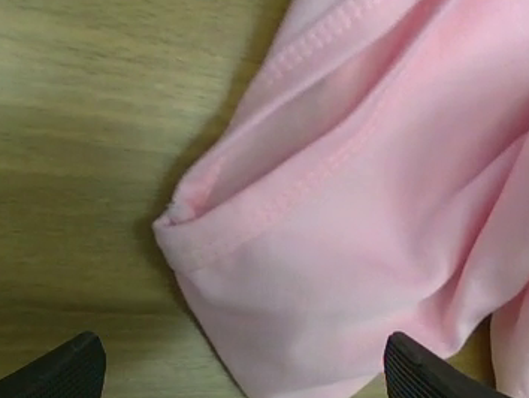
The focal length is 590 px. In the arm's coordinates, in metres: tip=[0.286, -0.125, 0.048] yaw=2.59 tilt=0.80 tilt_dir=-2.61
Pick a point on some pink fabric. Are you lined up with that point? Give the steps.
Pink fabric: pixel (486, 123)
Where the gripper would land if lowered straight down: (198, 316)
Gap right in the picture: about 0.099 m
Gap up in the picture: about 0.059 m
Picture right, in the arm's axes = (cos(yaw), sin(yaw)) = (cos(2.59), sin(2.59)) = (-0.852, 0.524)
Picture up, in the arm's axes = (-sin(yaw), cos(yaw)) = (-0.524, -0.852)
Move = gap right * picture right + gap up * picture up = 0.099 * (-0.852, 0.524) + 0.059 * (-0.524, -0.852) = (-0.115, 0.002) m
Target = tip + move = (0.286, -0.125) + (-0.115, 0.002) = (0.171, -0.123) m
Distance to move = sqrt((-0.115)^2 + 0.002^2) = 0.115 m
Lined up (within 0.02 m)? 0.115 >= 0.02, so no
